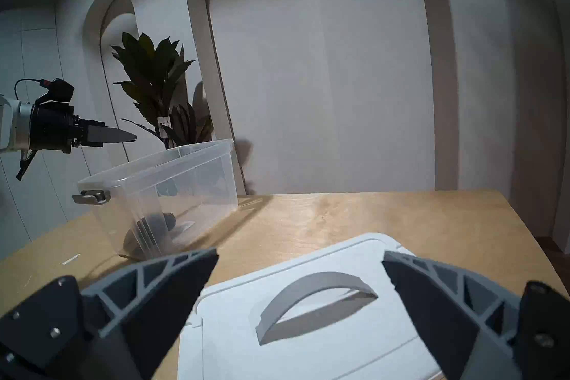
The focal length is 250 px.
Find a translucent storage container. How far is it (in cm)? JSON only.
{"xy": [156, 201], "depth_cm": 38.2}
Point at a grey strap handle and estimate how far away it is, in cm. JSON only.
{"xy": [322, 280], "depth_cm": 22.9}
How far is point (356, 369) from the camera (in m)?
0.180
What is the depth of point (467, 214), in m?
0.386
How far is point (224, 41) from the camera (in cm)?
158.0
